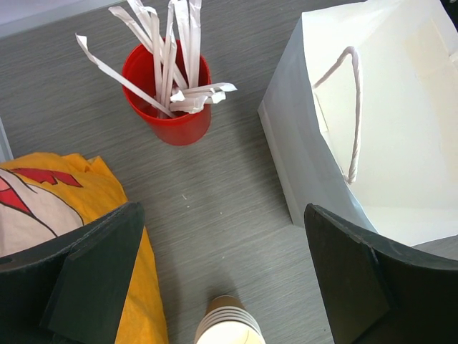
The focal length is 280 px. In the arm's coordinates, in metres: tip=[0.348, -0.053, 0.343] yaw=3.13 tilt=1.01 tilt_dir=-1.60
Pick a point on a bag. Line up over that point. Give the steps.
Bag: at (406, 196)
Where the gripper would land: (218, 210)
Gap right in the picture ≈ 0.225 m
Gap up in the picture ≈ 0.016 m
Picture right, in the arm's axes = (cos(yaw), sin(yaw)) = (cos(3.13), sin(3.13)) = (-1.000, 0.012)
Picture up, in the arm's axes = (-sin(yaw), cos(yaw)) = (-0.012, -1.000)
Move = gap right × picture right + gap up × picture up = 0.225 × (-1.000, 0.012) + 0.016 × (-0.012, -1.000) = (-0.225, -0.013) m
New position = tip + move = (0.348, -0.053) + (-0.225, -0.013) = (0.123, -0.066) m
Length of the move = √((-0.225)² + (-0.013)²) = 0.225 m
Lined up to begin with (within 0.02 m)? 0.225 ≥ 0.02, so no
